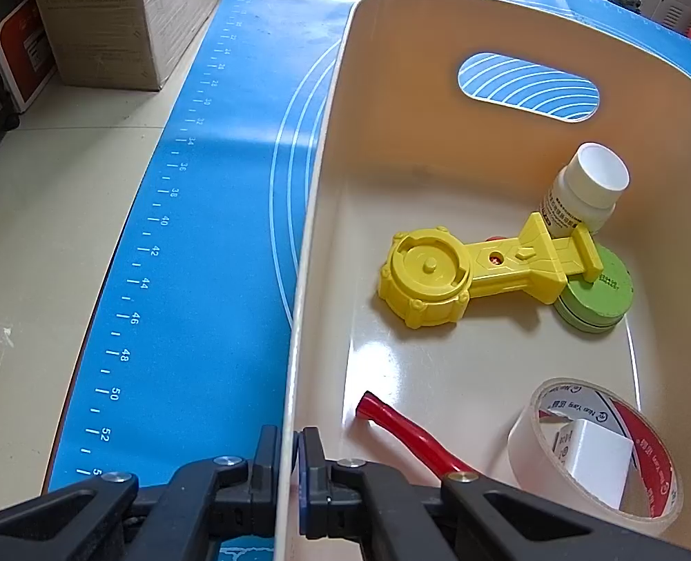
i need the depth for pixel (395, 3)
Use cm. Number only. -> 20.6
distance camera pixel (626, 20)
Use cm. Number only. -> 47.5
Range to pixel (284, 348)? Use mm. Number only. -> 237
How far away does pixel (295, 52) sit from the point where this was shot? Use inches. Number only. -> 13.8
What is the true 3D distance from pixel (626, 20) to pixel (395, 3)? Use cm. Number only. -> 44.6
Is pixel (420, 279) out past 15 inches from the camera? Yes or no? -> no
